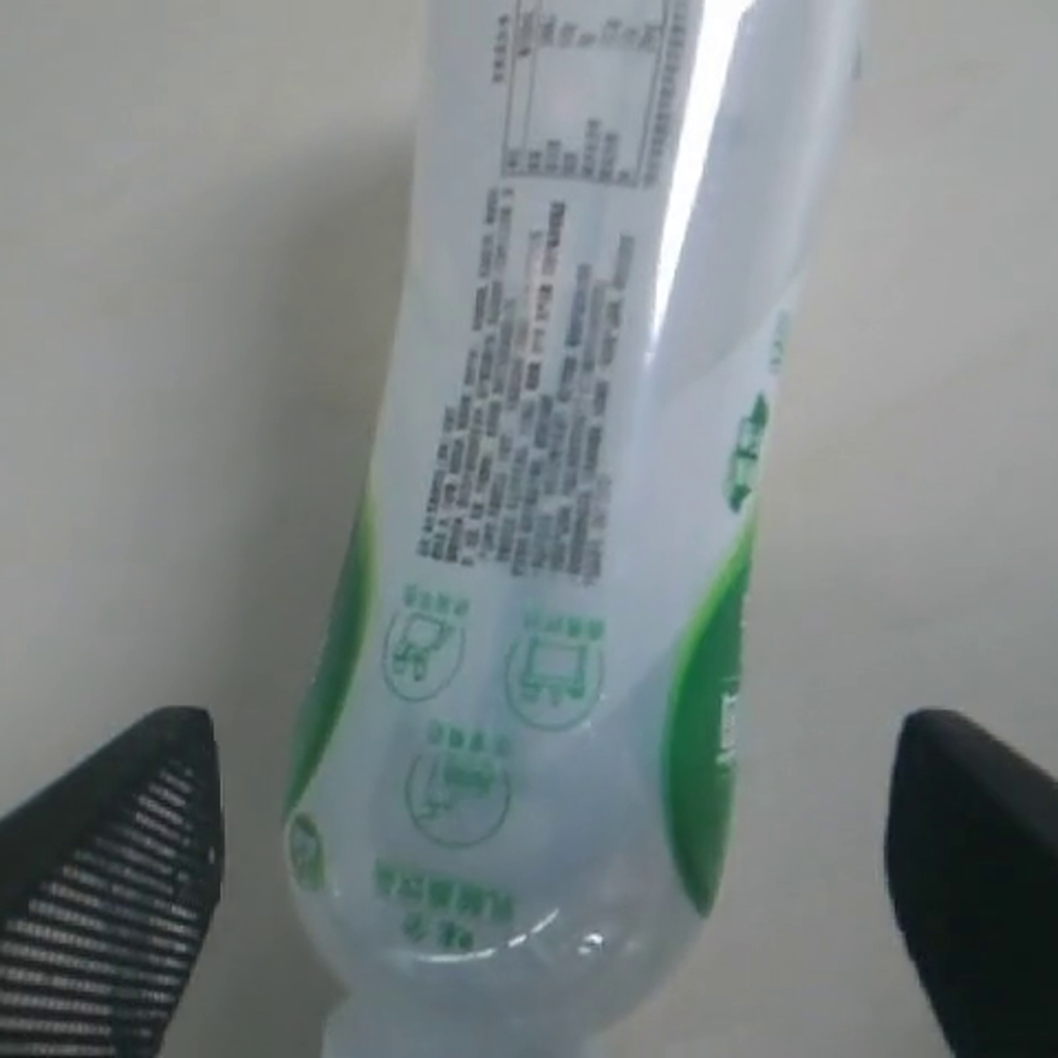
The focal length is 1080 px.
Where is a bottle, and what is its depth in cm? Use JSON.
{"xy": [556, 554], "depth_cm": 13.1}
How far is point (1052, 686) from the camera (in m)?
0.17
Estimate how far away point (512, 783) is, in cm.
12.8
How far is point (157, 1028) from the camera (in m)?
0.10
